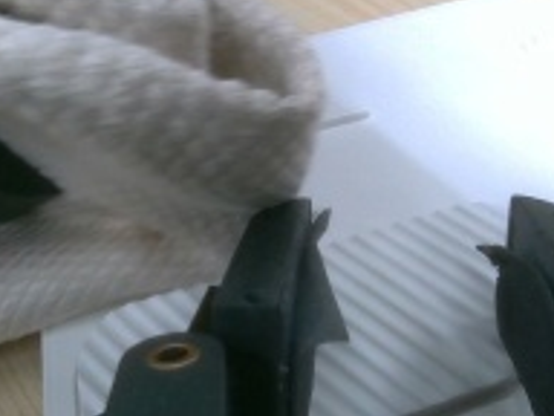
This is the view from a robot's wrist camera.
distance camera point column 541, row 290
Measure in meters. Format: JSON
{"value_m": 0.077}
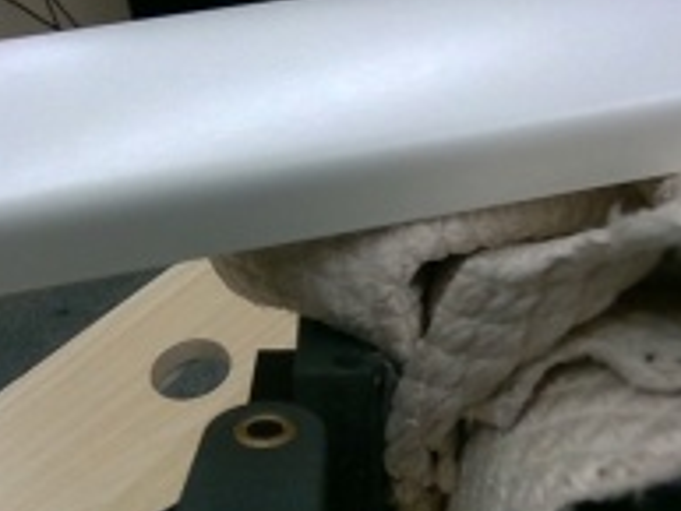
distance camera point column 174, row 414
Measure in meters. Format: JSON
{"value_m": 0.442}
